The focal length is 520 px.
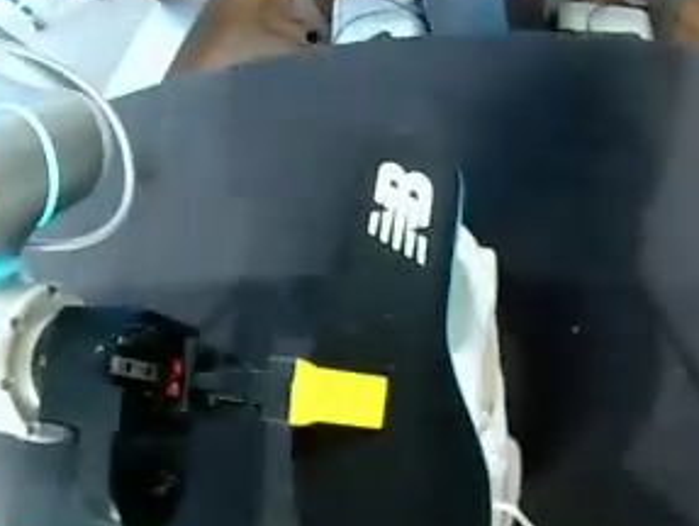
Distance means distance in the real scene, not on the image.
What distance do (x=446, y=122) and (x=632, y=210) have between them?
0.20 metres

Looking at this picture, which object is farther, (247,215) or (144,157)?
(144,157)

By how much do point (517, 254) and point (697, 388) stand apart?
0.20m

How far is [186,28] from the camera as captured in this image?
1782 millimetres

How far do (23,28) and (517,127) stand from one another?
3302mm

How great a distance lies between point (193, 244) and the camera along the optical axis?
0.56 m

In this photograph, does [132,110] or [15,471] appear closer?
[15,471]

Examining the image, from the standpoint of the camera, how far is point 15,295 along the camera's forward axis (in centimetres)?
26.1

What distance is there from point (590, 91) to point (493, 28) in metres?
0.47

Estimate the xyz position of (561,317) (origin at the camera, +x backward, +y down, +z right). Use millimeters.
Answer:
(-414, 43, 181)

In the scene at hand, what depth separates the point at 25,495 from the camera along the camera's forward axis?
0.54m

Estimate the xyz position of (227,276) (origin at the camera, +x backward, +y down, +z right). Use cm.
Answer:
(-53.0, 1.1, -12.7)

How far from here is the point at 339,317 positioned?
0.24 meters

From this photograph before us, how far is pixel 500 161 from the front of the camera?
477 millimetres

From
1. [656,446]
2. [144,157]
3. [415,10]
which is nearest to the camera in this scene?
[656,446]

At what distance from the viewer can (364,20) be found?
1.16m

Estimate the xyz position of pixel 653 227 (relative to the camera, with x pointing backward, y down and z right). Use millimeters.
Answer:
(-412, -43, 273)

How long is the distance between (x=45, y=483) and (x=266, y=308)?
1.269 feet

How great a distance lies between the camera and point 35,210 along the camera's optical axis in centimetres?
31.6

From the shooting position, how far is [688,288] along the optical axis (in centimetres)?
38.6

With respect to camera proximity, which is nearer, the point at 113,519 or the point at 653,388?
the point at 113,519

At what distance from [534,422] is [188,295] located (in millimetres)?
371

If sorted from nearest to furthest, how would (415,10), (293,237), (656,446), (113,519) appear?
1. (113,519)
2. (656,446)
3. (293,237)
4. (415,10)
